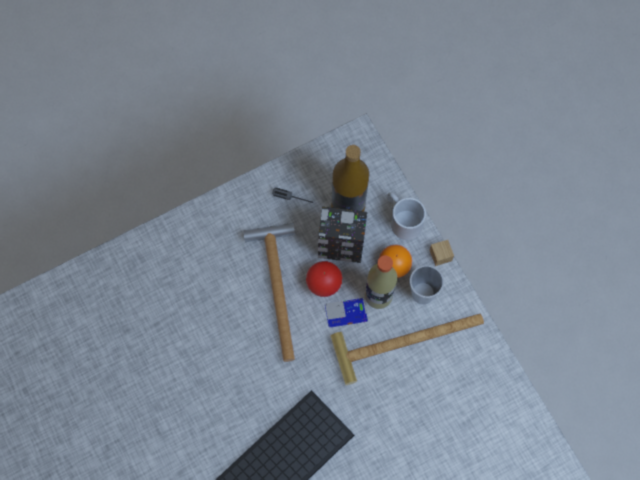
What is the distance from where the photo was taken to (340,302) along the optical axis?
247.6cm

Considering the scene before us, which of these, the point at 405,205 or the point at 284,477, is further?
the point at 405,205

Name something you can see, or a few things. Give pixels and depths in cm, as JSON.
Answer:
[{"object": "box", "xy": [341, 234], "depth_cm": 237.0}]

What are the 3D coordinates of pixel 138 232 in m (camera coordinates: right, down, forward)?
(-0.398, -0.016, 2.525)

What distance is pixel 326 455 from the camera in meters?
2.354

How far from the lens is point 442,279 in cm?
240.3

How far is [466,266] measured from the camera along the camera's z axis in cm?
329.9

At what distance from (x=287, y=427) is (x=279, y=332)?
0.662 feet

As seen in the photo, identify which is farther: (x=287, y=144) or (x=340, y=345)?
(x=287, y=144)

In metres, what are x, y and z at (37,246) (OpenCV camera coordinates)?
(-0.811, 0.019, 3.308)

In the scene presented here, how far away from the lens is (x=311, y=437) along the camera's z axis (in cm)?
236.5

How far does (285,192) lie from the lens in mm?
2537

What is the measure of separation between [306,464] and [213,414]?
0.726ft

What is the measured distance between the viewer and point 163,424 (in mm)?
2388

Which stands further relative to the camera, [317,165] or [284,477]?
[317,165]

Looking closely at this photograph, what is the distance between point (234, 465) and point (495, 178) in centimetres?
140.4

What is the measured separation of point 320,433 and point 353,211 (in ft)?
1.516

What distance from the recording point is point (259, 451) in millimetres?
2354
